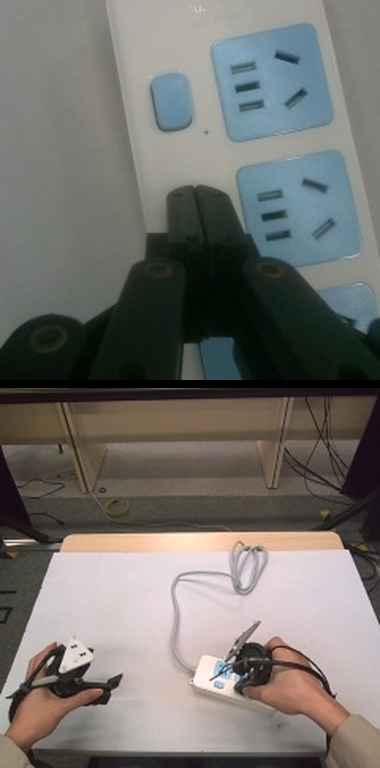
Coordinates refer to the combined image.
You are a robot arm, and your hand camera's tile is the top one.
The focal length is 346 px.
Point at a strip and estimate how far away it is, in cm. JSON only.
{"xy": [146, 159], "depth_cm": 11.2}
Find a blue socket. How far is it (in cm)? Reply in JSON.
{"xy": [293, 204], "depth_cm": 10.7}
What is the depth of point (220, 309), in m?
0.08
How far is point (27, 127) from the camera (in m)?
0.14
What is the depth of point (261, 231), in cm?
10.7
